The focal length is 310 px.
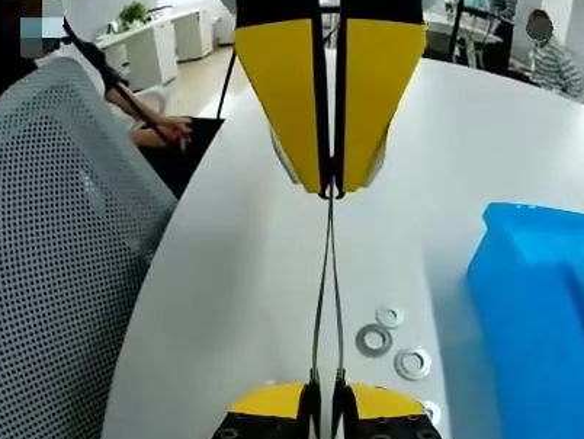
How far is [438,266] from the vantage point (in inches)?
7.21

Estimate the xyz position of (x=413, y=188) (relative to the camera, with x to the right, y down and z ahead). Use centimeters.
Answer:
(10.1, -2.8, 24.3)

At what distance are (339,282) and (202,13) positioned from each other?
13.728ft

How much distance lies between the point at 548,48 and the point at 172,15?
12.578 ft

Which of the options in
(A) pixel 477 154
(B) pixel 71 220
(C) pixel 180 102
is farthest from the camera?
(C) pixel 180 102

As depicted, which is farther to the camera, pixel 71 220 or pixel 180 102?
pixel 180 102

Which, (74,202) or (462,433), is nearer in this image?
(462,433)

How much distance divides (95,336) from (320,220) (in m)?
0.180

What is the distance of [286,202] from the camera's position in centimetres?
23.5

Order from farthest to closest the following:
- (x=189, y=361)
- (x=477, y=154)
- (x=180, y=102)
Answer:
(x=180, y=102) → (x=477, y=154) → (x=189, y=361)

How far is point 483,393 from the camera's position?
119 mm

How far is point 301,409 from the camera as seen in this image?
0.279 ft

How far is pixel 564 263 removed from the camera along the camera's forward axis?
0.532 ft

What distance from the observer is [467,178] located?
25.4 centimetres

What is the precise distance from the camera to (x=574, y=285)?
152 mm

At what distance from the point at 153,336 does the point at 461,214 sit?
0.237 metres

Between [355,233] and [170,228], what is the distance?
0.448ft

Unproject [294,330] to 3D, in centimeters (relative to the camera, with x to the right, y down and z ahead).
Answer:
(0.0, 6.0, 15.8)

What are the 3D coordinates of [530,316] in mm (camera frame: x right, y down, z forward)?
(151, 59, 144)

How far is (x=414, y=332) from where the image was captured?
15.1 centimetres

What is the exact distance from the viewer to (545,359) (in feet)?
0.397

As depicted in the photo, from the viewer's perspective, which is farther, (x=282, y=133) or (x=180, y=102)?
(x=180, y=102)

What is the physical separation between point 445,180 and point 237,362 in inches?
8.87
